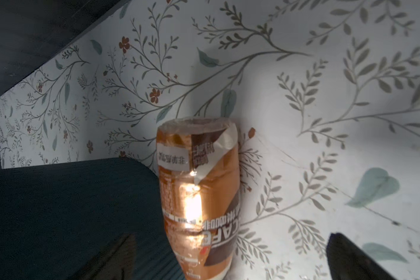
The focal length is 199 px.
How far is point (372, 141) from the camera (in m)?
0.13
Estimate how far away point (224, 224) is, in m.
0.13
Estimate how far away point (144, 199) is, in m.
0.19
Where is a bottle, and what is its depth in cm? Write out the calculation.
Position in the image: (201, 191)
Edges: (163, 216), (239, 213)
Size in pixels = sqrt((239 - 163)^2 + (216 - 213)^2) = 76 px
Actual size: about 5.2 cm
Depth = focal length * actual size / size in pixels = 199 * 5.2 / 76 = 13.6 cm
